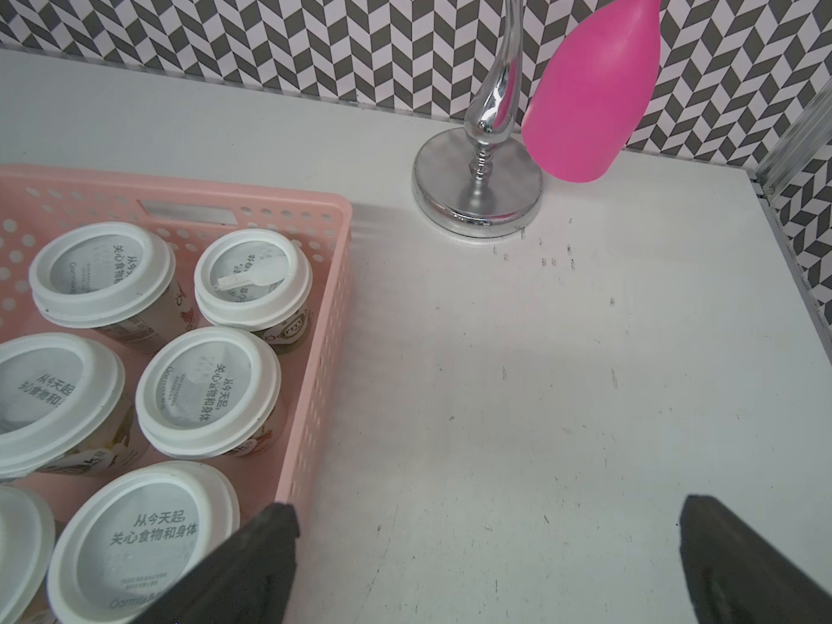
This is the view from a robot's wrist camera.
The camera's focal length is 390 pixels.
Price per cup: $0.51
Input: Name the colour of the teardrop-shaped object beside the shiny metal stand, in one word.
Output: Pink
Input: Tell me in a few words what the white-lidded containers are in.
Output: A pink plastic basket.
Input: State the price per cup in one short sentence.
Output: The price per cup is $0.51.
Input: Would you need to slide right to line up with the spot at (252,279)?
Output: No.
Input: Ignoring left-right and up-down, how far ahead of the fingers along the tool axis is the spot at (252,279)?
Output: 18.1cm.
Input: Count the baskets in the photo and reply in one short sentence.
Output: There is one basket.
